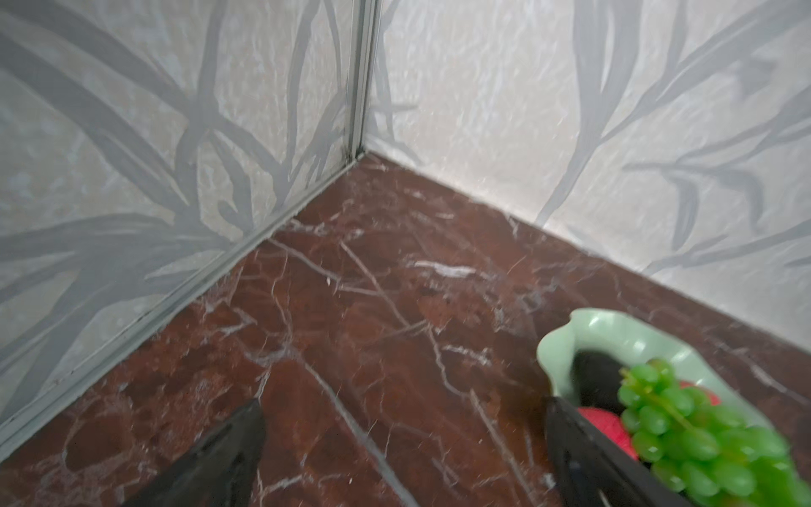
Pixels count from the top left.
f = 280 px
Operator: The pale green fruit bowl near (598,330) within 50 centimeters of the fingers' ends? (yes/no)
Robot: Yes.
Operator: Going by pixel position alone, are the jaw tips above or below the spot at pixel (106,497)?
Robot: Above.
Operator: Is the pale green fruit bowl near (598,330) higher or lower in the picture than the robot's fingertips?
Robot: Higher.
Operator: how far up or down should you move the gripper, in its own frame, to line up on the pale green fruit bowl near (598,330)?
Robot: 12.3 centimeters down.
